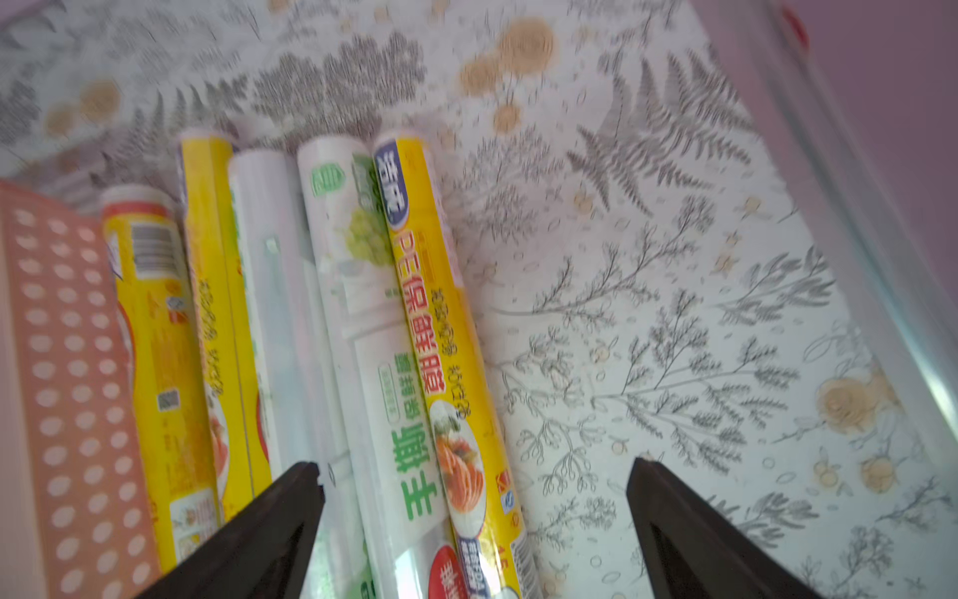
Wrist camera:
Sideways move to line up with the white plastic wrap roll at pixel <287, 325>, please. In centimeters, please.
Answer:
11.3 centimetres to the left
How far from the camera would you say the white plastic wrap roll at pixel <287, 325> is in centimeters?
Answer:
20.1 centimetres
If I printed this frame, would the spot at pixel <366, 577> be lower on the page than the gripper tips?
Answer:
yes
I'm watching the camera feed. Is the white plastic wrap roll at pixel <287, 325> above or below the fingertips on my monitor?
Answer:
above
